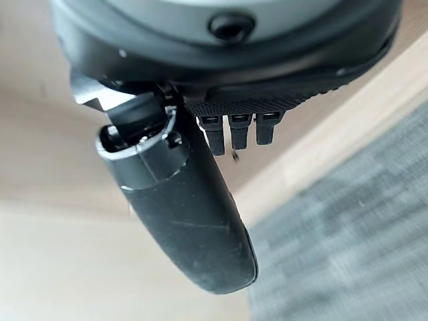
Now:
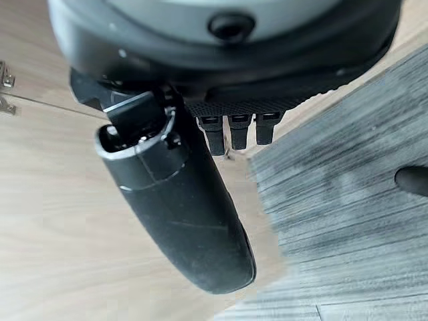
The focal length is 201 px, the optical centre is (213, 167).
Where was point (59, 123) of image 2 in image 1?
[36, 239]
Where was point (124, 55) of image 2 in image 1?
on the gripper
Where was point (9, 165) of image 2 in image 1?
out of view
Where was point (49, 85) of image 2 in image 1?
[32, 198]
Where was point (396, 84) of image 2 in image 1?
[382, 161]
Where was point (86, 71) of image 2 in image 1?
on the gripper
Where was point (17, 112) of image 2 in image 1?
out of view
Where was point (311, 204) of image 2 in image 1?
[327, 294]
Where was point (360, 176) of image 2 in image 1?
[372, 259]
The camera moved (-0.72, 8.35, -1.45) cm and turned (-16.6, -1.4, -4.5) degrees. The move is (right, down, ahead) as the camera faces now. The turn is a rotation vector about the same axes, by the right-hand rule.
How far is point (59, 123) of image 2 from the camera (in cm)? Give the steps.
Match in image 1: (36, 239)
Lens distortion: small
Corrected for the turn = (36, 239) rotated by (16.6, 1.4, 4.5) degrees = (50, 164)
Parallax in y = 164 - 123 = 41 px
Pixels from centre = 164 - 167 = -3 px
Depth = (focal length · move down - pixels from centre · move ahead) / parallax = (201 · 8.35 - (-3) · (-1.45)) / 41 = (1678.35 - 4.35) / 41 = 1674 / 41 = 40.8 cm
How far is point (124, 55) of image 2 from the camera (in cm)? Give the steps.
Match in image 1: it moves with the camera, so can't triangulate
Estimated depth ≈ 4.8 cm
